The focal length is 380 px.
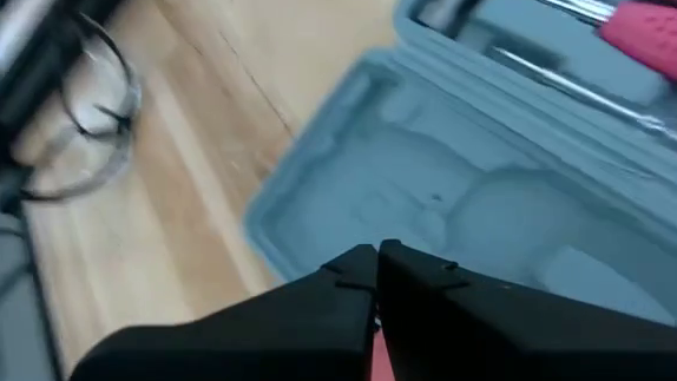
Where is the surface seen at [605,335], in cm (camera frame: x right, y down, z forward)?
(3.2, 1.7, 4.5)

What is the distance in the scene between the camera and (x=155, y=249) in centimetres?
27.2

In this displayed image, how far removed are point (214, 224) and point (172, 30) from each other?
0.567 ft

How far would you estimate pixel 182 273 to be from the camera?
10.08 inches

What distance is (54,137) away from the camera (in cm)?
36.7

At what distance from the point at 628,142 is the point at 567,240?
0.134 ft

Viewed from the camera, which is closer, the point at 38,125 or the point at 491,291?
the point at 491,291

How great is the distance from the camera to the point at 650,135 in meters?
0.136

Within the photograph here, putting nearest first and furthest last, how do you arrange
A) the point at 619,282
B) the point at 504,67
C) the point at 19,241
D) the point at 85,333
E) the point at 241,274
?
the point at 619,282
the point at 504,67
the point at 241,274
the point at 85,333
the point at 19,241

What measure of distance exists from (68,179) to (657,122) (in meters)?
0.415

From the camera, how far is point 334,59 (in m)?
0.229

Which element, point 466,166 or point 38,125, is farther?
point 38,125

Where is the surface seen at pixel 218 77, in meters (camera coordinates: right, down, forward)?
(-0.086, -0.082, 0.274)

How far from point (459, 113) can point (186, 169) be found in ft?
0.629

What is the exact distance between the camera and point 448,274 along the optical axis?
0.074 meters

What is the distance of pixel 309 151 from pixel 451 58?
0.085 m

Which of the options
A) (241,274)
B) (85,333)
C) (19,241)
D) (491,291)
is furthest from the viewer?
(19,241)

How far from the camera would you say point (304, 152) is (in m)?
0.209

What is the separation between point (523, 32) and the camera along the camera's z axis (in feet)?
0.535

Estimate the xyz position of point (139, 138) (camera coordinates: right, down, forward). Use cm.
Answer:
(-16.0, -4.2, 30.5)

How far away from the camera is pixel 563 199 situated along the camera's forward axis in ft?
0.481

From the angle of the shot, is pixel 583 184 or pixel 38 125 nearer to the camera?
pixel 583 184

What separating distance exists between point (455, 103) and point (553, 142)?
0.046 meters
